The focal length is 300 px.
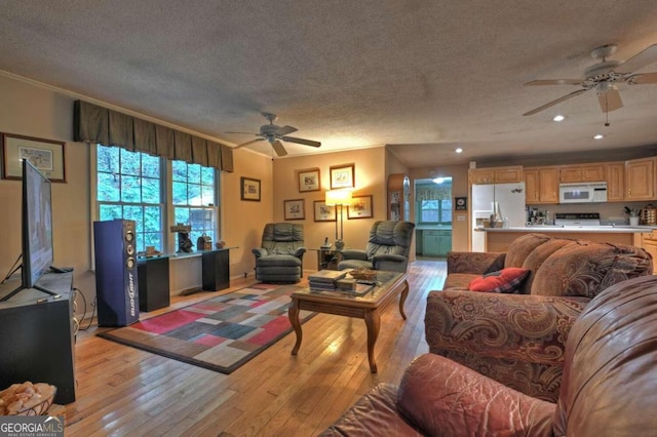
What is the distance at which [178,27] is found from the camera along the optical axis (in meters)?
2.02

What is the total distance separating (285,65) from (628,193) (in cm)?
677

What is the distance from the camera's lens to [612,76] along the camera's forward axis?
2367mm

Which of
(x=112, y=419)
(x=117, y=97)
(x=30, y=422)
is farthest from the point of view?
(x=117, y=97)

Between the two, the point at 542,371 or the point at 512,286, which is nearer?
the point at 542,371

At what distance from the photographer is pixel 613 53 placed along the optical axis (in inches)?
91.7

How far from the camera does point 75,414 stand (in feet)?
5.50

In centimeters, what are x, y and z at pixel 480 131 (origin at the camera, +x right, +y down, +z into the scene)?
(235, -134, 459)

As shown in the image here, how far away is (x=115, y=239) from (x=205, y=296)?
1.45 metres

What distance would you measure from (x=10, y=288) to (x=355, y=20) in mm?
2928

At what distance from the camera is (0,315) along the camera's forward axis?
1624 mm

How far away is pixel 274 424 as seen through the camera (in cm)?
161

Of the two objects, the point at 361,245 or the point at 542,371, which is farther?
the point at 361,245

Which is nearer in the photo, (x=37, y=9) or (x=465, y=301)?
(x=465, y=301)

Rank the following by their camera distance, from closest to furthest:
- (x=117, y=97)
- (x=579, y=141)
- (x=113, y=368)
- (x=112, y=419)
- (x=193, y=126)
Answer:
(x=112, y=419)
(x=113, y=368)
(x=117, y=97)
(x=193, y=126)
(x=579, y=141)

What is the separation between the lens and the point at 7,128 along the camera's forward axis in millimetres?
2707

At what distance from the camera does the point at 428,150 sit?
5.88 meters

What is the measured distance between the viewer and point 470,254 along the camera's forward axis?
323cm

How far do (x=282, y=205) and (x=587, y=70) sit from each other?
4949 millimetres

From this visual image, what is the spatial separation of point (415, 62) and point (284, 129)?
1.63m

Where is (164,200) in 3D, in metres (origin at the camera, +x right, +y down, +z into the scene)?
(-2.30, -0.25, 4.18)

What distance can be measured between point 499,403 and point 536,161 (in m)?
7.21

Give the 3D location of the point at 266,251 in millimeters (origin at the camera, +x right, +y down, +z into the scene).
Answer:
(-1051, 564, 5035)
